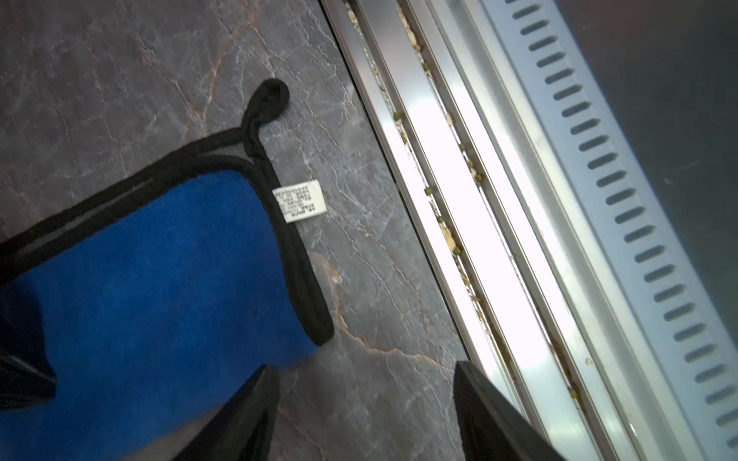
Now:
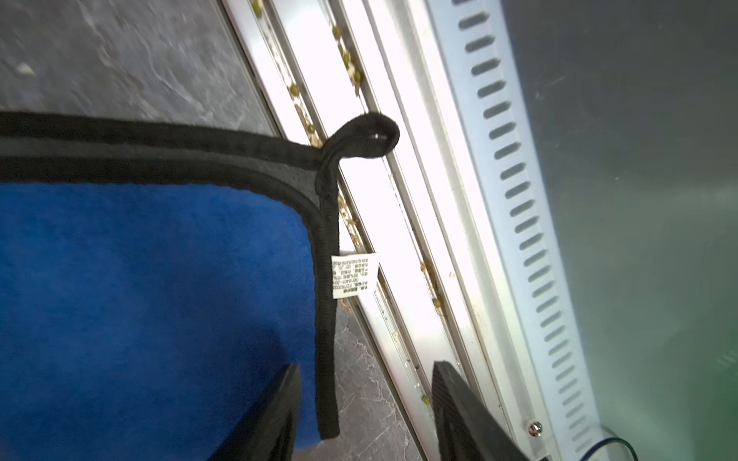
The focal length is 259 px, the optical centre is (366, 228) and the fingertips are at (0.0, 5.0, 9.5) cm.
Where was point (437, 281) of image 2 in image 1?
[571, 367]
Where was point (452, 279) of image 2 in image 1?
[590, 367]
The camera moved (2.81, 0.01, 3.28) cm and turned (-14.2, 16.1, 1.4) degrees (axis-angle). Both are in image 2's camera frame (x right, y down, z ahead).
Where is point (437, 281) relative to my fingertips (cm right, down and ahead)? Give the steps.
Match in image 1: (571, 367)
Lens distortion: small
Without the rotation = (571, 367) rotated by (14.2, -16.1, -1.4) degrees = (463, 276)
Shift in x = 463 - 437 = 26 px
Pixels from centre = 463 - 366 = 97 px
Depth = (focal length · move right - pixels from centre · move ahead) / shift = (259 · 2.81 - 97 · 3.28) / 26 = (727.79 - 318.16) / 26 = 409.63 / 26 = 15.8 cm
Right of the camera ≈ 4.4 cm
Down from the camera ≈ 3.0 cm
Offset = (right, down, depth) - fingertips = (4.4, 3.0, 15.8) - (0.0, 5.0, 9.5) = (4.4, -2.0, 6.3) cm
Between the fingers? no
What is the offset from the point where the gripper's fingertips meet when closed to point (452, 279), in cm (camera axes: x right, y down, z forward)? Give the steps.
Match in image 1: (590, 367)
Lens distortion: small
Without the rotation = (590, 367) rotated by (14.2, -16.1, -1.4) degrees = (475, 274)
Shift in x = 475 - 452 = 23 px
Pixels from centre = 475 - 366 = 109 px
Depth = (focal length · move right - pixels from centre · move ahead) / shift = (259 · 2.81 - 109 · 3.28) / 23 = (727.79 - 357.52) / 23 = 370.27 / 23 = 16.1 cm
Right of the camera ≈ 5.4 cm
Down from the camera ≈ 3.0 cm
Offset = (right, down, depth) - fingertips = (5.4, 3.0, 16.1) - (0.0, 5.0, 9.5) = (5.4, -2.0, 6.6) cm
Between the fingers? no
